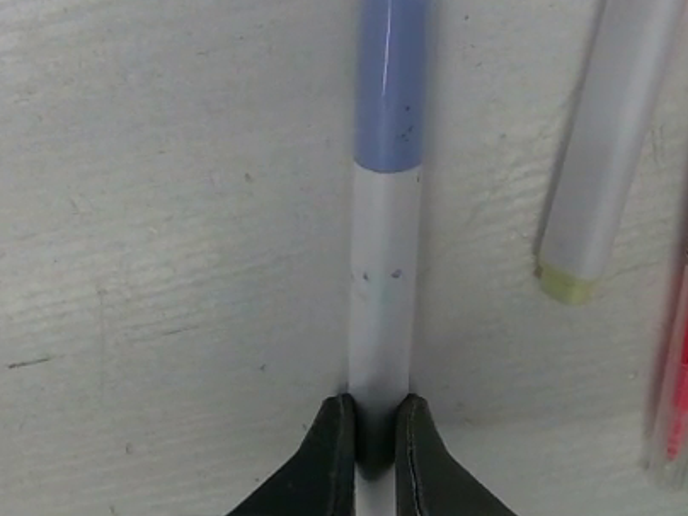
Camera distance of point (549, 48)? Its depth is about 121 millimetres.
Can you tell me whether point (113, 513) or point (17, 239) is closer to the camera? Closer: point (17, 239)
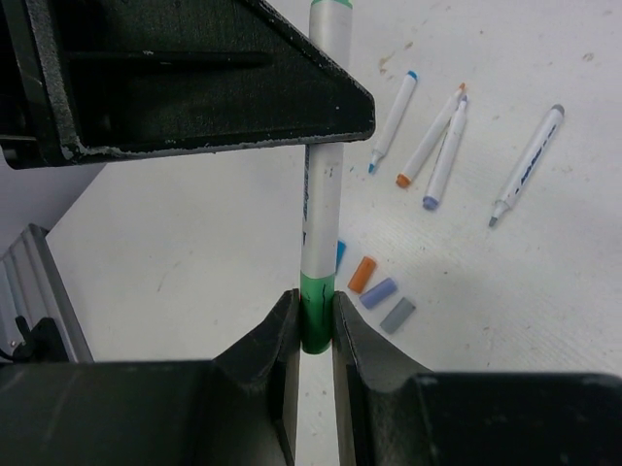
Camera distance of point (190, 417)? Its depth is about 33 millimetres.
Can you tell me whether point (311, 358) or point (314, 329) is closer to the camera? Closer: point (314, 329)
